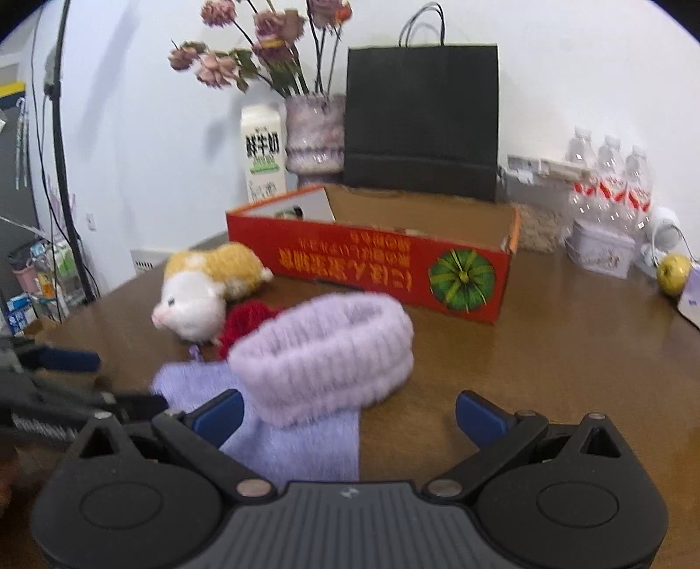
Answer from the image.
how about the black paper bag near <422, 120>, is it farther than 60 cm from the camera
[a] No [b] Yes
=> a
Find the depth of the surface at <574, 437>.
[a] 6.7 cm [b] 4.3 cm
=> a
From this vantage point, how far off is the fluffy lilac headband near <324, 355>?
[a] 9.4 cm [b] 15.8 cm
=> b
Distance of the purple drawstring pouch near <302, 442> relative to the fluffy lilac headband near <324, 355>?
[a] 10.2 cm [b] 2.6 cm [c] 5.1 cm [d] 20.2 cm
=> c
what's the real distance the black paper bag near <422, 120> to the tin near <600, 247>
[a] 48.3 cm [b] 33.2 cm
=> b
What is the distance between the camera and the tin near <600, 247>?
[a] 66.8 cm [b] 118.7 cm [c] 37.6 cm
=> c
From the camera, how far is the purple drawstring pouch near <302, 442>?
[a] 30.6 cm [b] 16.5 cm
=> b
